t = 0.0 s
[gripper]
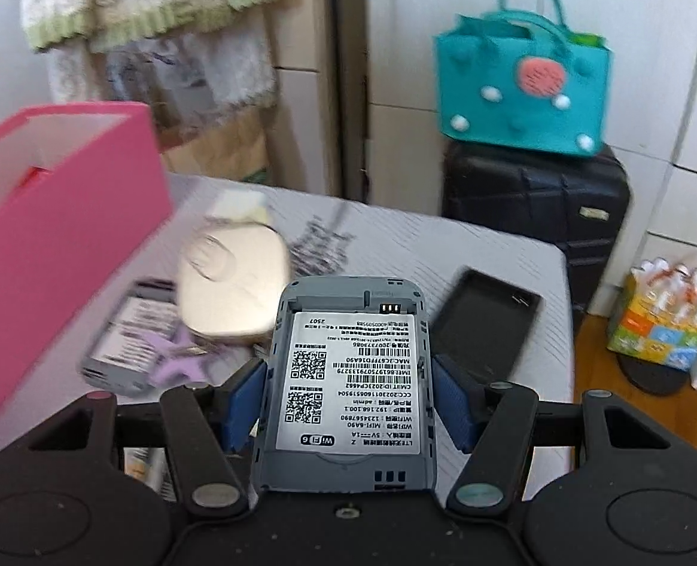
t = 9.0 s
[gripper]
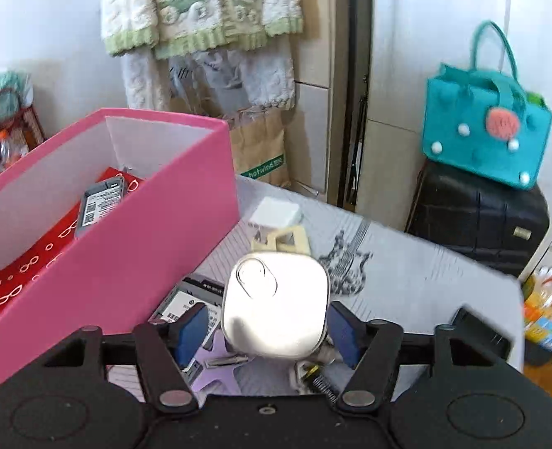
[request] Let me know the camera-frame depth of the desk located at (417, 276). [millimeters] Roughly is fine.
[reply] The depth is 266 mm.
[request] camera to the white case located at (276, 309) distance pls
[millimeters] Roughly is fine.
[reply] The camera is 204 mm from the white case located at (276, 309).
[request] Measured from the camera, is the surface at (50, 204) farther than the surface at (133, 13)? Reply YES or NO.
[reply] NO
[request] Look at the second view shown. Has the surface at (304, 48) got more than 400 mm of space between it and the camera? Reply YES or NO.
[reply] YES
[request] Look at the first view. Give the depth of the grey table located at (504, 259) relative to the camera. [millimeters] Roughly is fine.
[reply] 335 mm.
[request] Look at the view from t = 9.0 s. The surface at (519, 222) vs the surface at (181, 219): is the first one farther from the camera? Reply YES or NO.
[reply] YES
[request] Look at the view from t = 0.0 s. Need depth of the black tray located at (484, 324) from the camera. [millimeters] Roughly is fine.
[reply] The black tray located at (484, 324) sits about 273 mm away.
